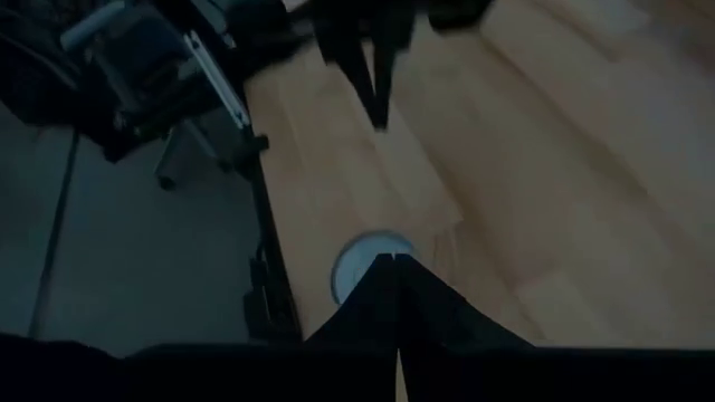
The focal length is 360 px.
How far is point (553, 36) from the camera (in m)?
0.414
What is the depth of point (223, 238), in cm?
180.6
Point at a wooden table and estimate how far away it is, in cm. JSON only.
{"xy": [536, 190], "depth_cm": 34.2}
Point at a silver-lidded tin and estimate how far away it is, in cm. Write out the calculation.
Pixel: (360, 259)
Endpoints: (331, 282), (402, 235)
Size in pixels = √((402 - 331)² + (282 - 235)²) = 85 px
Actual size ≈ 8.1 cm
Distance from the camera = focal length × actual size / size in pixels = 360 × 8.1 / 85 = 34.3 cm
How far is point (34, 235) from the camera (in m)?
2.515
